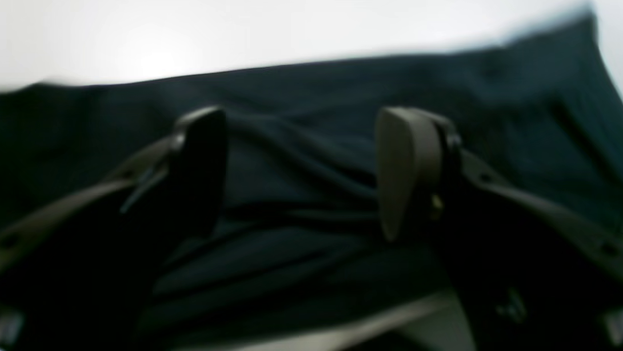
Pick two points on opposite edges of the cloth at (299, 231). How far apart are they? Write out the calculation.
Physical size ≈ 17.2 cm
Opposite edges: (279, 66), (311, 328)
Apparent size = √((311 - 279)² + (328 - 66)²) = 264 px
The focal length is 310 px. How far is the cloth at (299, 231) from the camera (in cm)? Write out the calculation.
Distance = focal length × physical size / apparent size = 310 × 17.2 / 264 = 20.2 cm
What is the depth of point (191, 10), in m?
0.221
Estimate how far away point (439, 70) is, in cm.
26.4
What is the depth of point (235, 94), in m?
0.211
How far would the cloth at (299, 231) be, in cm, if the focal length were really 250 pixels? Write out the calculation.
Distance = focal length × physical size / apparent size = 250 × 17.2 / 264 = 16.3 cm
